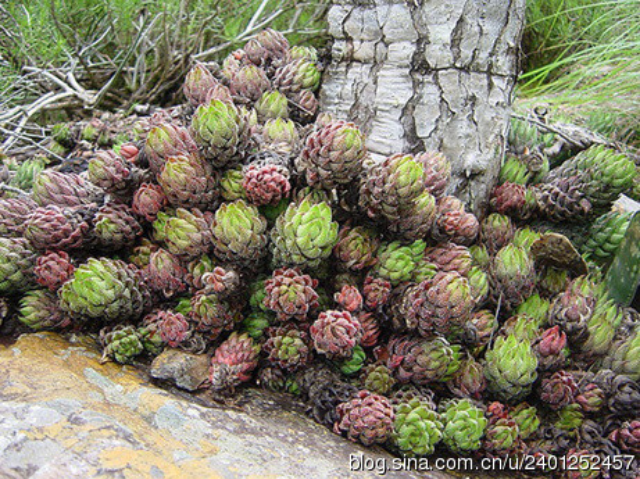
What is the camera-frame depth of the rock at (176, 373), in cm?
33.6
